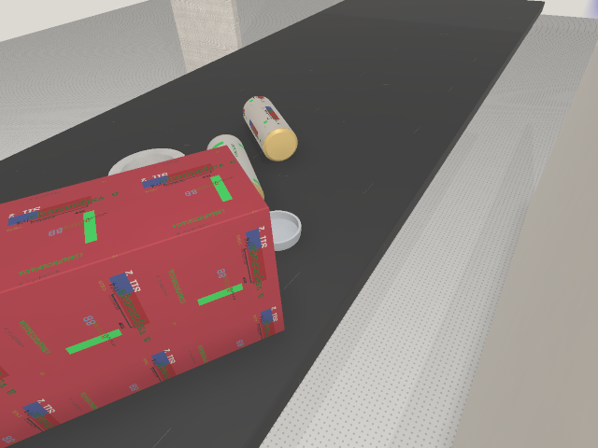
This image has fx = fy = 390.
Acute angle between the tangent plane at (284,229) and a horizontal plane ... 0 deg
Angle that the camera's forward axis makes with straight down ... 49 deg
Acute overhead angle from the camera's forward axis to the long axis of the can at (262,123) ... 17 deg
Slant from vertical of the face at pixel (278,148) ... 0 deg
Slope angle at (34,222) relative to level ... 0 deg
